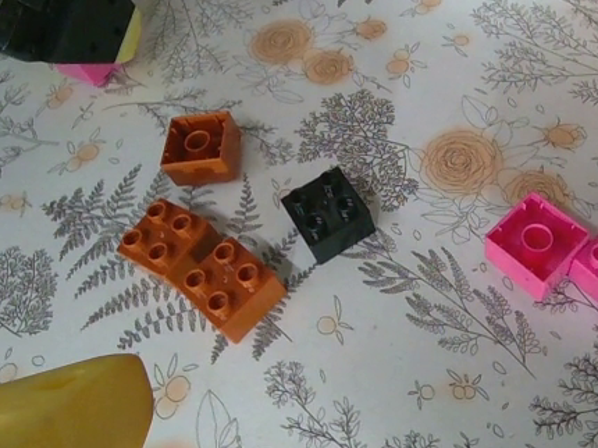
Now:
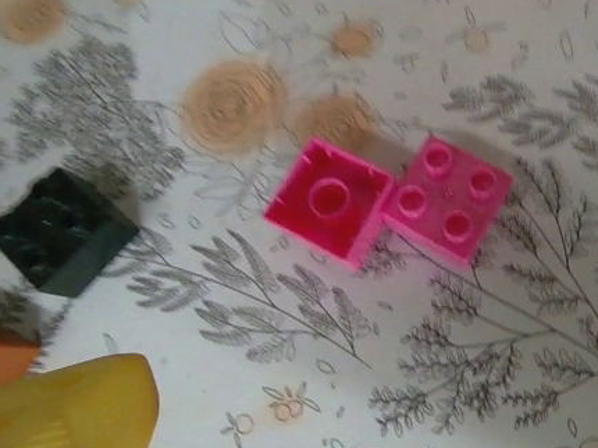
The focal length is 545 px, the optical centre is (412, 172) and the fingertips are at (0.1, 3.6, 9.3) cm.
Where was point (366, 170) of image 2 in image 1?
[569, 225]
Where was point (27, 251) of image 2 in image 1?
[309, 217]
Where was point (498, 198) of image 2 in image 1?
out of view
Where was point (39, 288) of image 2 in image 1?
[309, 246]
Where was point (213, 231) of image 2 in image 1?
[430, 245]
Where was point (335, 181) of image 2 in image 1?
[542, 226]
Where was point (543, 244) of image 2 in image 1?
out of view
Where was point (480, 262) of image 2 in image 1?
out of view
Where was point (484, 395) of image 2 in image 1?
out of view
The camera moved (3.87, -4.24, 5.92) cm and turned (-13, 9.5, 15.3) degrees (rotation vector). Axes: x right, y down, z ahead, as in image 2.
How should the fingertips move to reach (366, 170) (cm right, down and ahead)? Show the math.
Same point in image 1: (569, 225)
Lens distortion: small
Without the rotation = (569, 225) rotated by (13, -9.5, -15.3) degrees = (468, 72)
Parallax in x = 468 − 366 = 102 px
Pixels from centre = 468 − 412 = 56 px
Depth = (focal length × move right − pixels from centre × move ahead) / parallax = (545 × 3.87 − 56 × 5.92) / 102 = (2109.15 − 331.52) / 102 = 1777.63 / 102 = 17.4 cm
Right of the camera = (x − centre x) × depth / focal length = (366 − 412) × 17.4 / 545 = -1.5 cm
Down from the camera = (y − centre y) × depth / focal length = (170 − 172) × 17.4 / 545 = -0.1 cm
From the fingertips = (right, down, depth) − fingertips = (-1.5, -0.1, 17.4) − (0.1, 3.6, 9.3) = (-1.6, -3.7, 8.1) cm
Between the fingers? no
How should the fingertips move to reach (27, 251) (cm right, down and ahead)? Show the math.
Same point in image 1: (309, 217)
Lens distortion: small
Without the rotation = (309, 217) rotated by (13, -9.5, -15.3) degrees = (212, 133)
Parallax in x = 212 − 27 = 185 px
Pixels from centre = 212 − 412 = -200 px
Depth = (focal length × move right − pixels from centre × move ahead) / parallax = (545 × 3.87 − (-200) × 5.92) / 185 = (2109.15 − (-1184)) / 185 = 3293.15 / 185 = 17.8 cm
Right of the camera ≈ -12.8 cm
Down from the camera ≈ 2.6 cm
From the fingertips = (right, down, depth) − fingertips = (-12.8, 2.6, 17.8) − (0.1, 3.6, 9.3) = (-12.9, -1.0, 8.5) cm
Between the fingers? no
